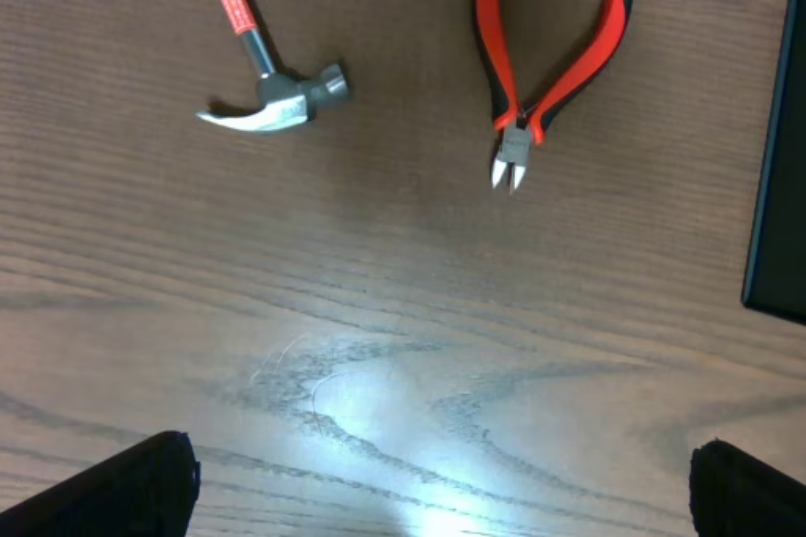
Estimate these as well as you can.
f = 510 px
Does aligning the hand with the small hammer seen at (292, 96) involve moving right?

no

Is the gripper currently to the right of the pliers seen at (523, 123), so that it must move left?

no

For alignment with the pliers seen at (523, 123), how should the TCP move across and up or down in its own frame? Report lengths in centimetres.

right 3.5 centimetres; up 3.5 centimetres

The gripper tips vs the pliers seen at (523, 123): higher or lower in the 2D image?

lower

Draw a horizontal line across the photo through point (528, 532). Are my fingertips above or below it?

above

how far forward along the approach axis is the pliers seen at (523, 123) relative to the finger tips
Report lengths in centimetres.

17.3 centimetres

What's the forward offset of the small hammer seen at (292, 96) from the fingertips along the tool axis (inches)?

6.5 inches

